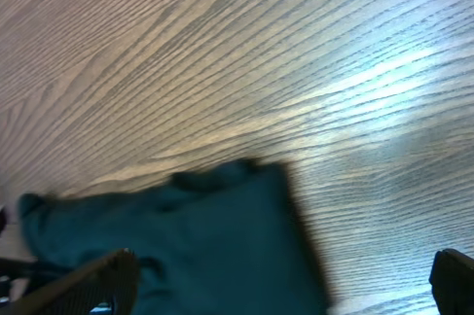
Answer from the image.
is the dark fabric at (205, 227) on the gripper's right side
No
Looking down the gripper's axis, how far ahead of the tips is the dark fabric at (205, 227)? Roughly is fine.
6 in
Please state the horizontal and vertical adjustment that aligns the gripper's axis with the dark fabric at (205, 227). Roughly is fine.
Left 3 in and down 4 in
